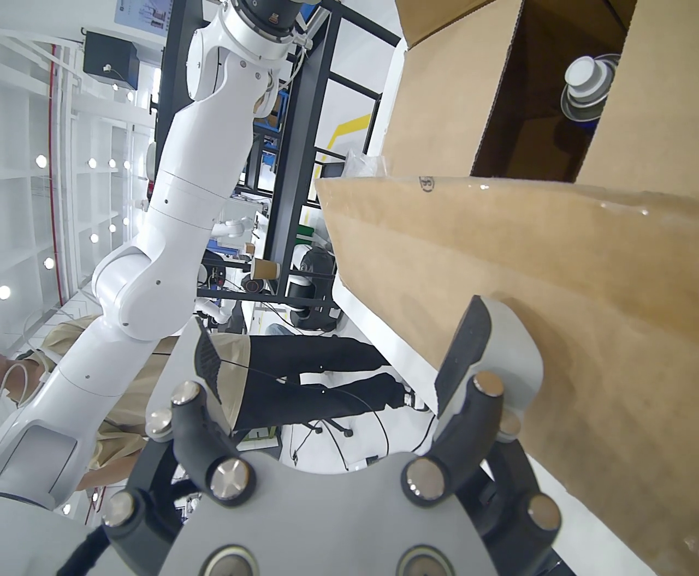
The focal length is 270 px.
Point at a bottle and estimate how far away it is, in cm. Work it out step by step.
Position in the image: (587, 86)
Edge pixels: (574, 121), (595, 57)
Size in the image = √((595 − 574)² + (121 − 57)²) = 67 px
True size ≈ 3.6 cm
Depth = focal length × true size ÷ size in the image = 270 × 3.6 ÷ 67 = 14.5 cm
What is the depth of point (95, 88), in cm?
325.5
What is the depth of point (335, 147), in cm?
224.5
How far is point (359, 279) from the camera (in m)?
0.256
